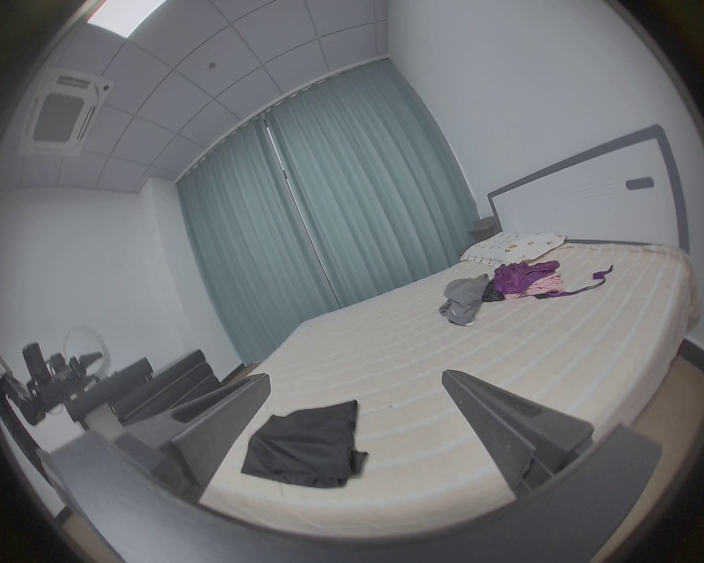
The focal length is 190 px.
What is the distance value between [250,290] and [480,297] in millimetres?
2184

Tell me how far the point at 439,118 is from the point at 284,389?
2.463m

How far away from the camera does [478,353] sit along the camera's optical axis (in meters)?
0.449

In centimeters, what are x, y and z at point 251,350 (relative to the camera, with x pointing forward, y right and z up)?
(220.9, -129.3, -88.2)

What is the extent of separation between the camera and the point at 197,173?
1928mm

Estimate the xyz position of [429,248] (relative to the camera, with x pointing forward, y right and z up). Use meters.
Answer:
(1.748, 0.759, 0.326)

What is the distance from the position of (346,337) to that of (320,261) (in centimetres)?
108.4

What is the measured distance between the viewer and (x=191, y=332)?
178.1 cm

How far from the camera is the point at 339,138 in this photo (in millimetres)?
1657

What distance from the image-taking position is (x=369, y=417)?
16.06 inches

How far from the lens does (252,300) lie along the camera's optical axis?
2.079 m

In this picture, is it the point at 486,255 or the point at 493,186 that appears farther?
the point at 493,186

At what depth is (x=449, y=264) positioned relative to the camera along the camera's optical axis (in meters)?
1.757

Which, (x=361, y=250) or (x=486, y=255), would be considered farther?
(x=361, y=250)

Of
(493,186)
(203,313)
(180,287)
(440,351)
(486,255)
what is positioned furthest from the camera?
(203,313)

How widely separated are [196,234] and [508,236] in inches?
132.32

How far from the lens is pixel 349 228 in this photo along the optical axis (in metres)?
1.802

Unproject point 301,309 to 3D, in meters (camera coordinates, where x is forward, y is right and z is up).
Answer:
(2.004, -0.539, -0.293)

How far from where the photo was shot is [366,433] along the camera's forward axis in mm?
359

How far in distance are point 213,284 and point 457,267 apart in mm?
2735

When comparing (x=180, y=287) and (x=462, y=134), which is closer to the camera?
(x=462, y=134)

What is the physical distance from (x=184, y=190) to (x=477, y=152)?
3.518m

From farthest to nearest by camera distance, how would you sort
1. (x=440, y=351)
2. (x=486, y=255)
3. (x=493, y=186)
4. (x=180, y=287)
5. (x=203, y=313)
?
(x=203, y=313) > (x=180, y=287) > (x=493, y=186) > (x=486, y=255) > (x=440, y=351)
